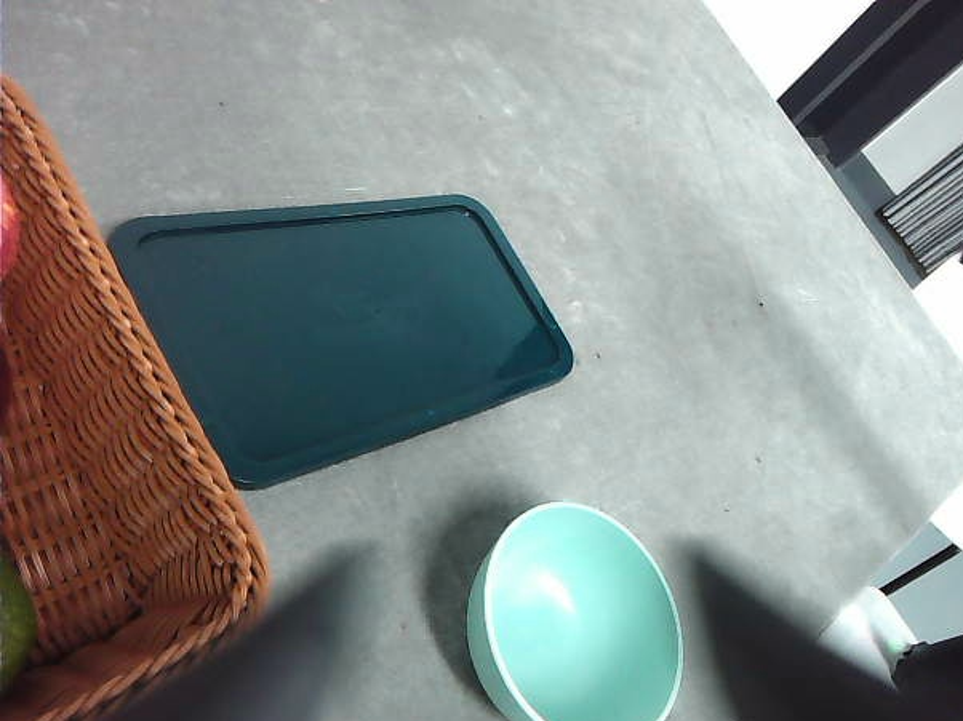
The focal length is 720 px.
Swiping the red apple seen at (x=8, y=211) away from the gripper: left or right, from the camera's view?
Left
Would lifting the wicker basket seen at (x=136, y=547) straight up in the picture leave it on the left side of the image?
Yes
